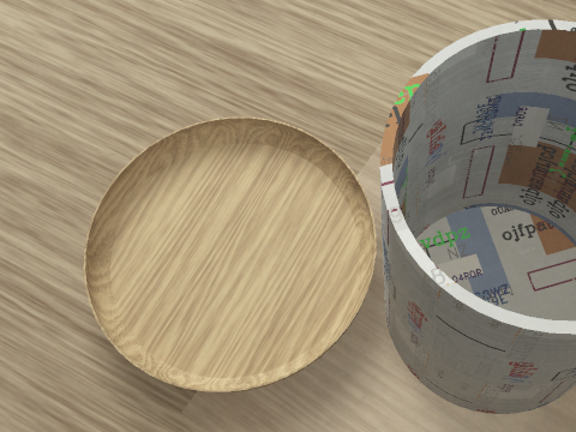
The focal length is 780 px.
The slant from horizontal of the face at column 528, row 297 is 0°.
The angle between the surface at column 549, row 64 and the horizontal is 90°.
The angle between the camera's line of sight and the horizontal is 66°.
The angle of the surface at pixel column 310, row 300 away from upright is 90°.
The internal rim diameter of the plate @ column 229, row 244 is 169 millimeters.
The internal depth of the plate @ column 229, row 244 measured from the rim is 15 millimeters.
